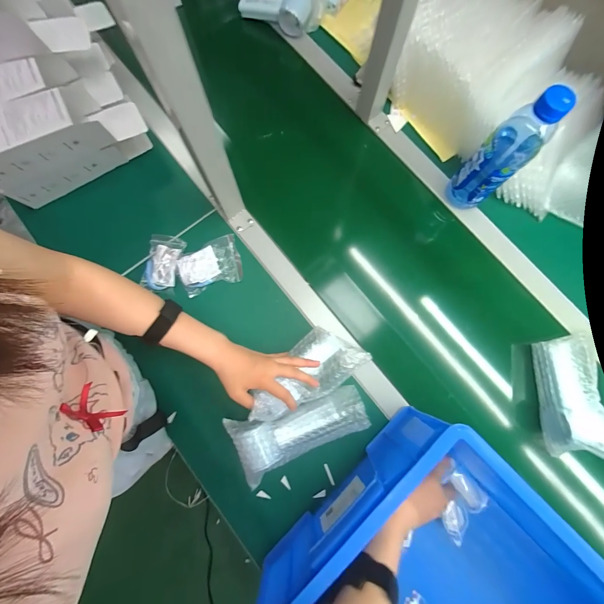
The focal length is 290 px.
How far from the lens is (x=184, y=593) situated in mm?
947

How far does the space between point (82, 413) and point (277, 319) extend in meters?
0.328

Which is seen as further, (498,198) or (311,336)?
(498,198)

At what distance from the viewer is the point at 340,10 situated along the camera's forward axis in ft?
2.070

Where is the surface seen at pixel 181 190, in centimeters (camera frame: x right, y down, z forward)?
(-22.9, -21.2, 54.4)

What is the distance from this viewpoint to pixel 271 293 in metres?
0.516

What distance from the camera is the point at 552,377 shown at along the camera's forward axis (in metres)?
0.453

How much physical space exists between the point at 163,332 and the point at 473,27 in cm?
70.0

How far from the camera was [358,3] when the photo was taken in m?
0.638

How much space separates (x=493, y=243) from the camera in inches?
21.54

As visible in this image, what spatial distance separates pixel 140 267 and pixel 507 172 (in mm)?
628

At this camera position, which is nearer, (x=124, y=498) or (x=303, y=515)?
(x=303, y=515)

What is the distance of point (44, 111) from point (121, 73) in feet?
0.855

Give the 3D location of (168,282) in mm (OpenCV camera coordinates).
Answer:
(-234, -34, 500)

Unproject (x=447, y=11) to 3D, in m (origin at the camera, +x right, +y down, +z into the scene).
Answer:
(0.250, -0.500, 0.492)

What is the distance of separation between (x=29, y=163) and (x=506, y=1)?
832mm

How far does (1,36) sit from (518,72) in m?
0.760

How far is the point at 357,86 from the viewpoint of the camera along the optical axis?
1.950ft

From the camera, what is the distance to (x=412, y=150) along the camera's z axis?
0.580 m

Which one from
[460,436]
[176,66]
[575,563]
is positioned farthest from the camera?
[575,563]

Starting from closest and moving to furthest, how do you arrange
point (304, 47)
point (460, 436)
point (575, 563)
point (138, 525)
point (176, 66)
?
point (460, 436) < point (176, 66) < point (575, 563) < point (304, 47) < point (138, 525)

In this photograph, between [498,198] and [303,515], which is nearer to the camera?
[303,515]

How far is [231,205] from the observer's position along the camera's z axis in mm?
521
